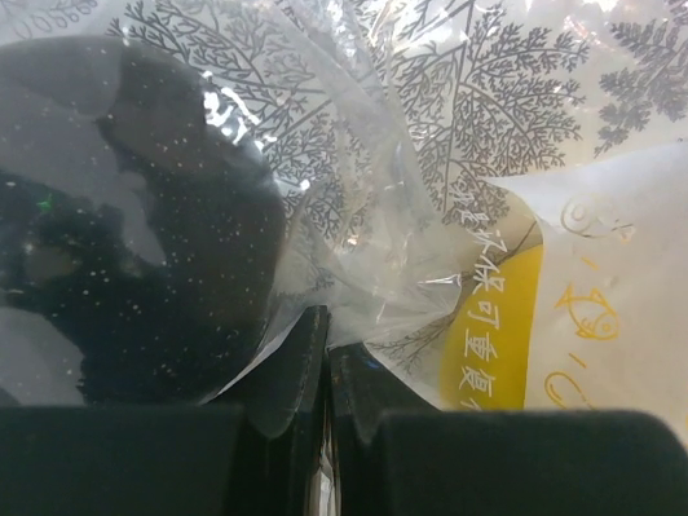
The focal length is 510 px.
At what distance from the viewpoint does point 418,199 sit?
0.135 metres

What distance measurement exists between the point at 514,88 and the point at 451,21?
2.4 cm

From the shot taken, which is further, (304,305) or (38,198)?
(304,305)

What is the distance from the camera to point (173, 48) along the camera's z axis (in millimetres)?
105

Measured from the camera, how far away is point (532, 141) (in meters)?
0.135

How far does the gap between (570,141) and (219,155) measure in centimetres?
9.3

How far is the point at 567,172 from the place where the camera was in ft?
0.450

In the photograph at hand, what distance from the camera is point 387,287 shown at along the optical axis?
0.144 meters

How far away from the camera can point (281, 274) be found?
0.457 ft

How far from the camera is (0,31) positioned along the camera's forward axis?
0.319 feet

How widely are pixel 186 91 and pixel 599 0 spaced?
0.319ft

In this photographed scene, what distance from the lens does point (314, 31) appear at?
0.109 m

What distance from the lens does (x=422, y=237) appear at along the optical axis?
0.141 m

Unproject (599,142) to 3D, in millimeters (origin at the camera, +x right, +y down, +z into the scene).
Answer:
(70, -31, 139)

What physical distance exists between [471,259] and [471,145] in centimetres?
3.4

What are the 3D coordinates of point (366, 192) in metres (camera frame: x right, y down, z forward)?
(0.006, -0.017, 0.131)

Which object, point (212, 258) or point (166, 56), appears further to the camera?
point (212, 258)

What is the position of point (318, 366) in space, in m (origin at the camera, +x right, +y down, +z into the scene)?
(-0.005, 0.021, 0.099)

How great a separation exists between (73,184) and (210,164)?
30 mm

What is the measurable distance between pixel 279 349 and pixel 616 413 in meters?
0.081
